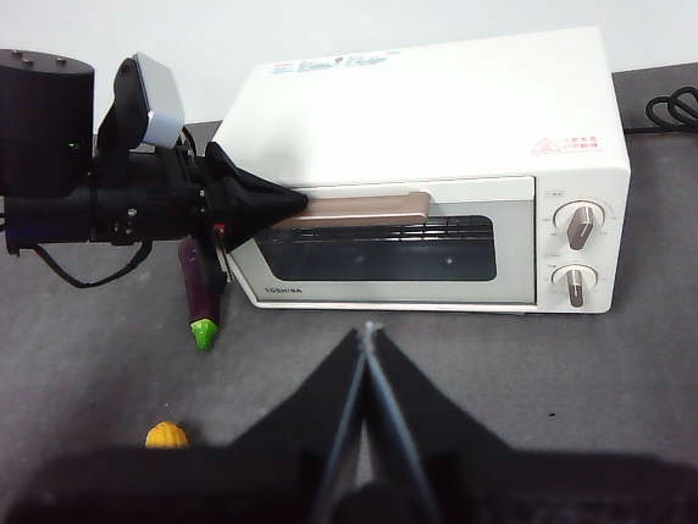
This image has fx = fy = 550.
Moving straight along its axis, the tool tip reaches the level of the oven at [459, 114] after 36.0 centimetres.
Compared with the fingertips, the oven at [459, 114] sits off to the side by 7.6 centimetres to the right.
